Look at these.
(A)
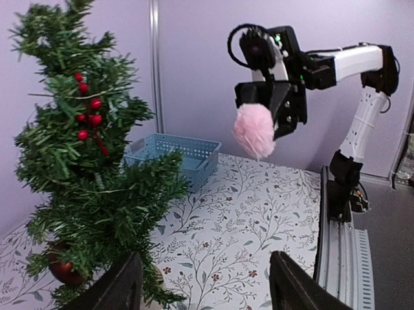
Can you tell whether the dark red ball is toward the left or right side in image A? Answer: left
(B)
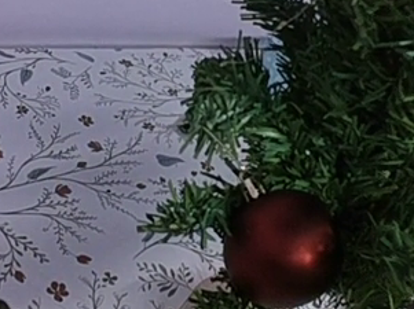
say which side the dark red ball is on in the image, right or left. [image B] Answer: right
